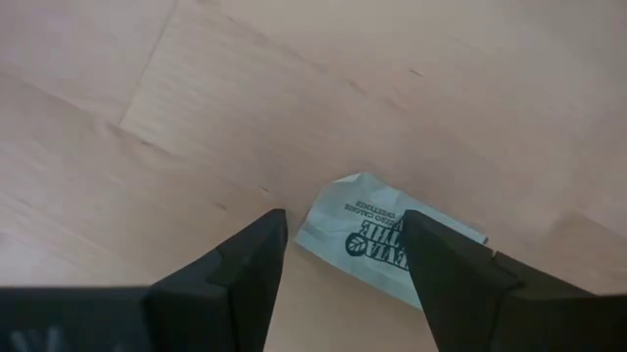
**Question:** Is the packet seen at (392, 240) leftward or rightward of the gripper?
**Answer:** Right.

